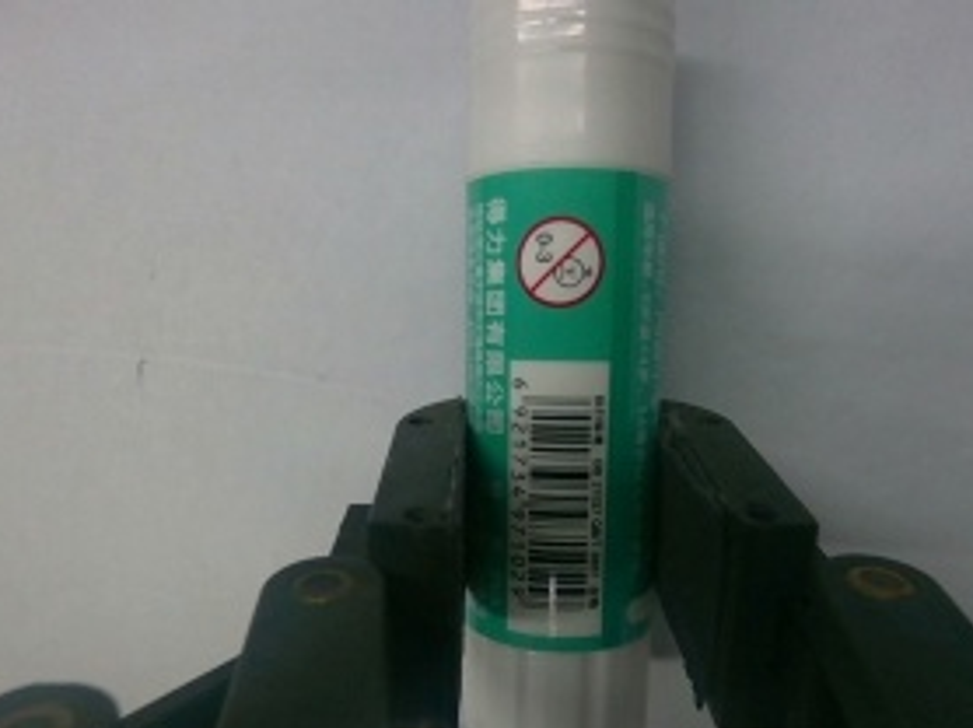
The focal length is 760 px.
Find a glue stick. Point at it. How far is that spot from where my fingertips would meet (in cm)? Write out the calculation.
Where the fingertips would meet: at (551, 463), depth ≈ 11.2 cm
Glue stick: at (572, 57), depth ≈ 7.0 cm
Forward = object depth − fingertip depth = 7.0 − 11.2 = -4.2 cm
Right of the fingertips ≈ -0.1 cm
Down from the fingertips ≈ -4.0 cm
Straight-line distance = √(forward² + right² + down²) = √((-4.2)² + (-0.1)² + (-4.0)²) = 5.8 cm
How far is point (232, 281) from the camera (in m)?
0.138
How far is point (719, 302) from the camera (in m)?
0.108
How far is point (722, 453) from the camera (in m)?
0.082
